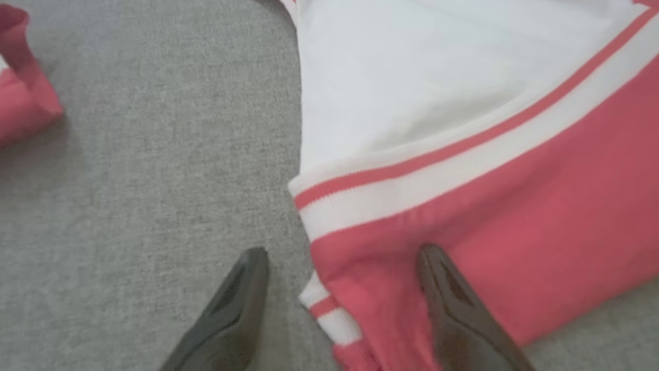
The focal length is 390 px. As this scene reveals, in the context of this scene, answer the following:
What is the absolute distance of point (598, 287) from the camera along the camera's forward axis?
0.299ft

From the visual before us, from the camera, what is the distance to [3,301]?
0.097 m

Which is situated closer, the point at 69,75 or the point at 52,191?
the point at 52,191

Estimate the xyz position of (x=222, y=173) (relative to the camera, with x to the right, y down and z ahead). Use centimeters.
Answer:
(-3.2, -0.3, 11.9)

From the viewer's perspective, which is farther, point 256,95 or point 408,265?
point 256,95

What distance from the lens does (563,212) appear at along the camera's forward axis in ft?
0.325

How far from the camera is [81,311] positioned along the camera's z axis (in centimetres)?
9.5

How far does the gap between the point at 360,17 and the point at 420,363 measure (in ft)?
0.400

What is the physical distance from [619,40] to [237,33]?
0.449 ft

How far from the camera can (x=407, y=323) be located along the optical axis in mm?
87

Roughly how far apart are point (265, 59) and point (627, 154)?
122mm

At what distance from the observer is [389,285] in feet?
0.301

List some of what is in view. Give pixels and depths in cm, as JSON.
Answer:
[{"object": "sleeve cuff", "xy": [374, 349], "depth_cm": 8.2}]

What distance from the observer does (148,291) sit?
98 millimetres

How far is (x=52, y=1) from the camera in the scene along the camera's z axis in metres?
0.187

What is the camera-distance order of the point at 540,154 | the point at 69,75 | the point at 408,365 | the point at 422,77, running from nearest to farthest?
the point at 408,365, the point at 540,154, the point at 422,77, the point at 69,75

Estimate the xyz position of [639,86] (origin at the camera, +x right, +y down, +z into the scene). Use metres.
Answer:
(0.095, -0.031, 0.116)

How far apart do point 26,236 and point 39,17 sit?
0.120 metres
